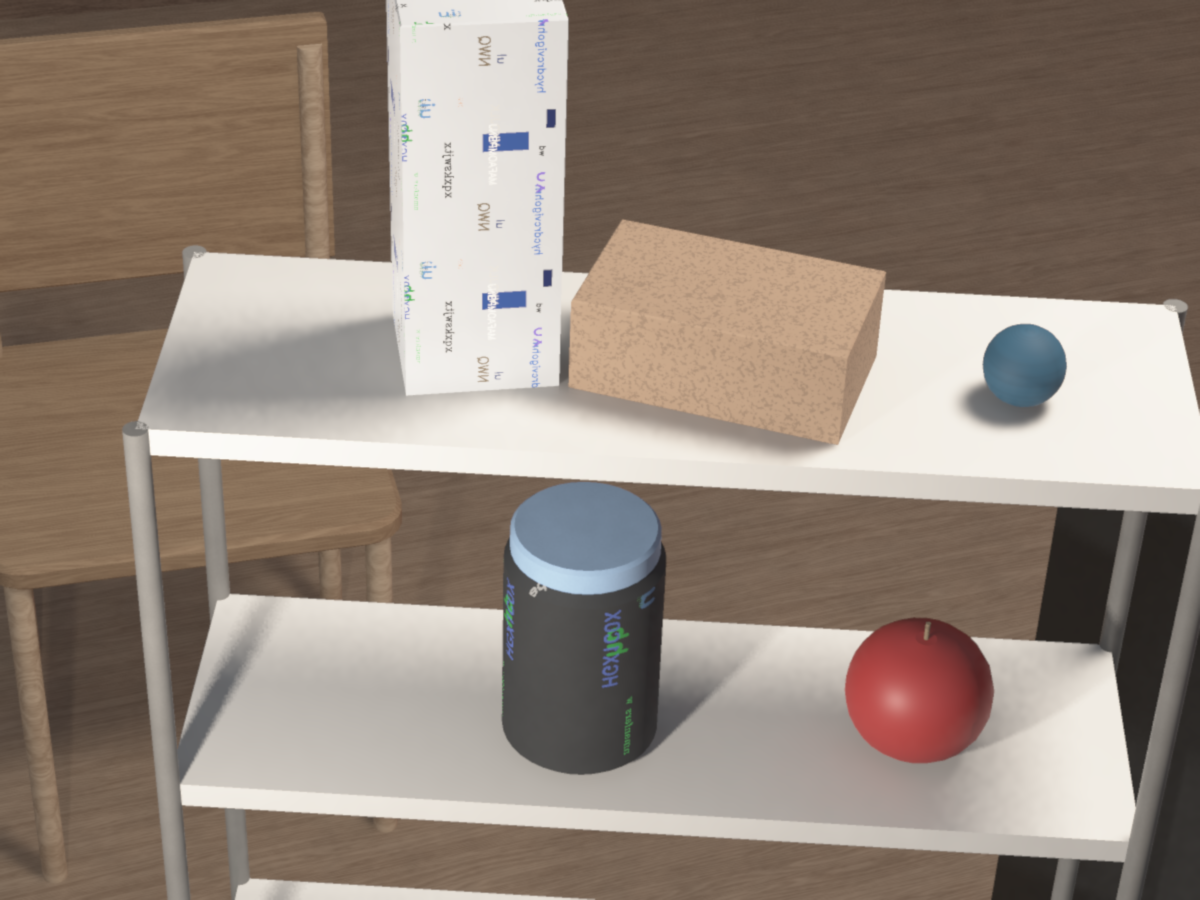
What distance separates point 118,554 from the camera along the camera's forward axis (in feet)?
8.973

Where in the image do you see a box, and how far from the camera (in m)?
[477, 191], 1.192 m

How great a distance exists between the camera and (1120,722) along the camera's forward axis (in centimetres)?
142.1

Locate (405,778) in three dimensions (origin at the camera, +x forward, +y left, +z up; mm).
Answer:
(1370, 101, -171)

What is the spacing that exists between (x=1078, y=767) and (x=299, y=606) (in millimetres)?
437

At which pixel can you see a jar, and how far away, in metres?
(582, 628), 1.309 metres

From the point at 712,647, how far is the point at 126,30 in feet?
5.210

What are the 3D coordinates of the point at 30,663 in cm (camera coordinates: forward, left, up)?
(279.1, 60.3, -22.6)

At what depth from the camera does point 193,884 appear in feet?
9.814

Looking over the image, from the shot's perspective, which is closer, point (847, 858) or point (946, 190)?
point (847, 858)

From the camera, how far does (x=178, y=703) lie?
323.3 cm

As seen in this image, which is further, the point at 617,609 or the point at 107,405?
the point at 107,405

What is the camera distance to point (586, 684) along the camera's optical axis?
133.1 cm

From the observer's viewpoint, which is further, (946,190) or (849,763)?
(946,190)

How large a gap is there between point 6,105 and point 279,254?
36.3 centimetres

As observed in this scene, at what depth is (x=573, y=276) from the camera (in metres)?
1.342

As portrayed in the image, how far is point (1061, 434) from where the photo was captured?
1.245m

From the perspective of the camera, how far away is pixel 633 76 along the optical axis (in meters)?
4.547

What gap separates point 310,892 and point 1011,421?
0.591 meters
